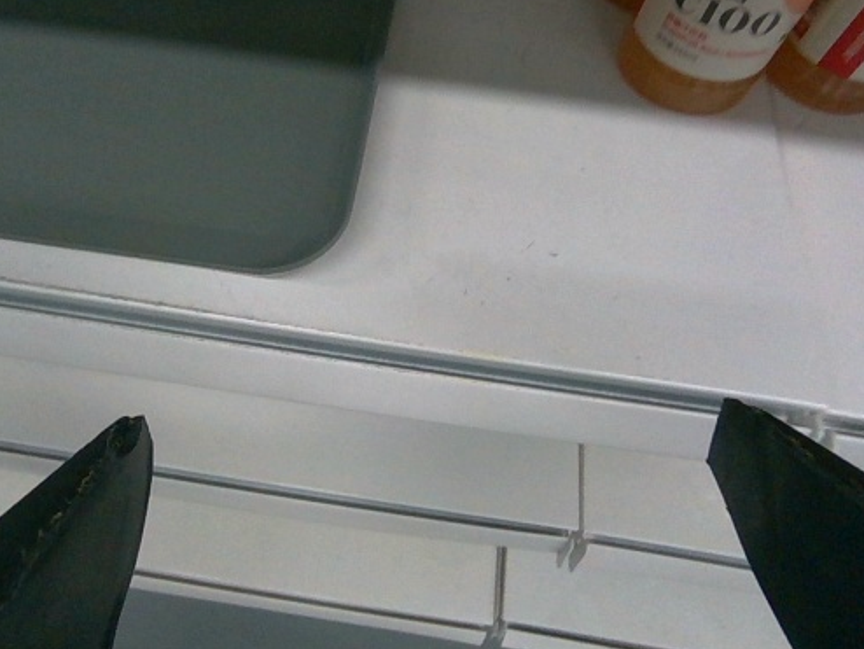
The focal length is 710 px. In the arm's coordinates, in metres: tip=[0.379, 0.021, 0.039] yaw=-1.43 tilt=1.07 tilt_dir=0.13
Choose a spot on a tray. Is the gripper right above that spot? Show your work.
Tray: pixel (111, 49)
Spot straight below the gripper: (384, 569)
Error right in the picture ≈ -0.124 m
Error up in the picture ≈ 0.215 m
Picture right, in the arm's axes = (cos(yaw), sin(yaw)) = (cos(-1.43), sin(-1.43)) = (0.140, -0.990)
Picture up, in the arm's axes = (-sin(yaw), cos(yaw)) = (0.990, 0.140)
Move = error right * picture right + error up * picture up = -0.124 * (0.140, -0.990) + 0.215 * (0.990, 0.140) = (0.195, 0.153) m
New position = tip + move = (0.379, 0.021) + (0.195, 0.153) = (0.574, 0.174) m
Distance to move = sqrt(0.195^2 + 0.153^2) = 0.248 m
Lined up (within 0.02 m)? 0.248 >= 0.02, so no
